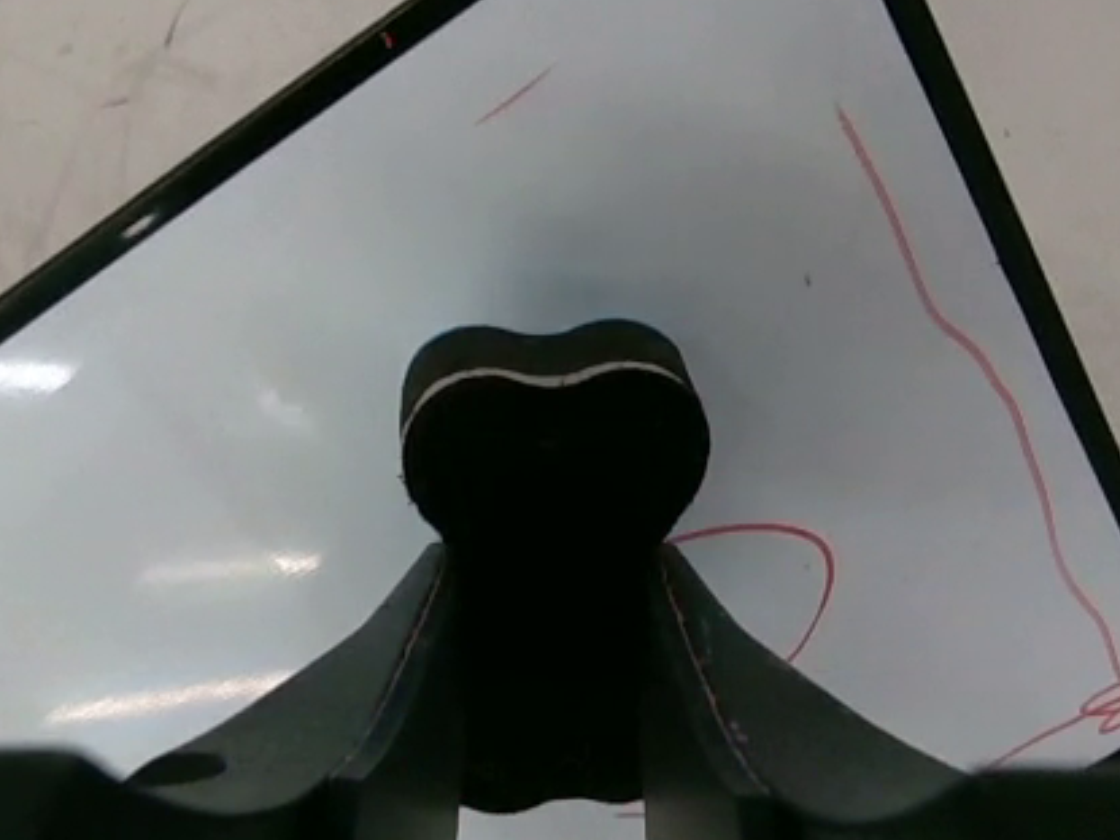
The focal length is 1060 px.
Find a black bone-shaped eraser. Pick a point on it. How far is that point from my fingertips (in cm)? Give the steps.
Where the fingertips would meet: pixel (552, 571), depth ≈ 14.9 cm
Black bone-shaped eraser: pixel (551, 492), depth ≈ 13.7 cm
Ahead = object depth − fingertip depth = 13.7 − 14.9 = -1.2 cm
Right of the fingertips ≈ 0.0 cm
Down from the fingertips ≈ -1.2 cm
Straight-line distance = √(ahead² + right² + down²) = √((-1.2)² + 0.0² + (-1.2)²) = 1.7 cm
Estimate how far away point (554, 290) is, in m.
0.17
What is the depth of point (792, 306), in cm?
17.6
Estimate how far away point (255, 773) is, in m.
0.07
